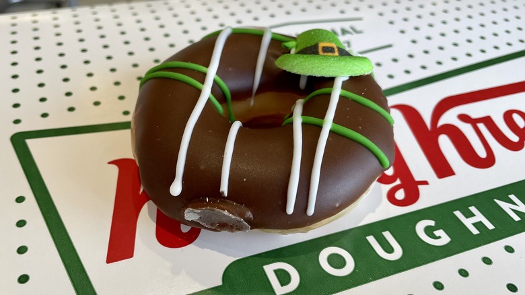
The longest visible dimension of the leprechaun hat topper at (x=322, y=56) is 0.03 m.
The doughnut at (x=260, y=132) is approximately 0.09 m in width.
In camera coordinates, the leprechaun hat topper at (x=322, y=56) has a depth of 0.25 m.
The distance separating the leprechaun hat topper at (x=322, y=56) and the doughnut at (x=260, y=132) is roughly 0.04 m.
